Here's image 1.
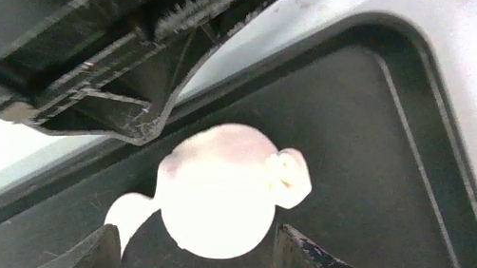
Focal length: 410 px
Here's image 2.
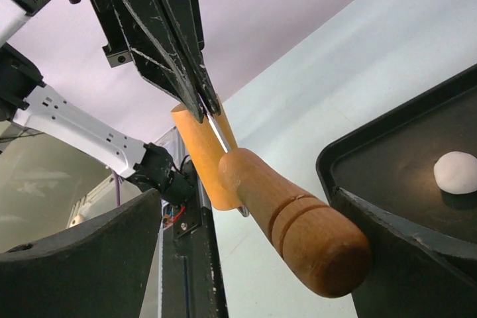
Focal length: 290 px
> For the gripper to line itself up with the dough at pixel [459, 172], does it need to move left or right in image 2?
Right.
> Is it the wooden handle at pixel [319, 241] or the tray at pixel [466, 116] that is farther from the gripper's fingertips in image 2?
The tray.
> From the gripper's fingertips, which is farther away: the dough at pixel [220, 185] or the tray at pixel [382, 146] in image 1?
The tray.
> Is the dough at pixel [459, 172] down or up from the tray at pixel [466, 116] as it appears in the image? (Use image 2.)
Down.
